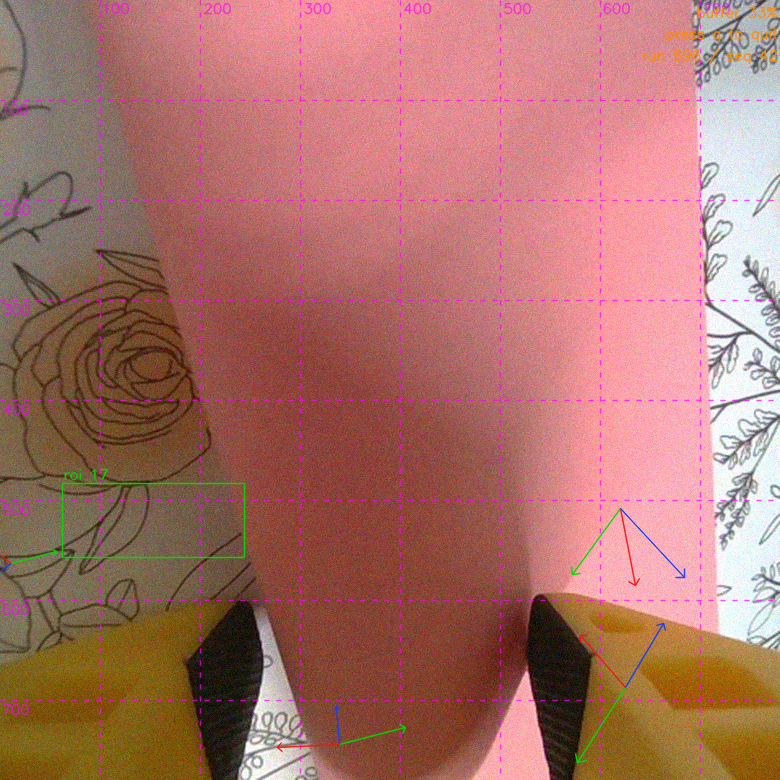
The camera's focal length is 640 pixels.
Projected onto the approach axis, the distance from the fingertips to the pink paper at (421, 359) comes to 0.008 metres.
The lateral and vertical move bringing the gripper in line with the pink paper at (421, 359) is 0.004 metres right and 0.039 metres up.
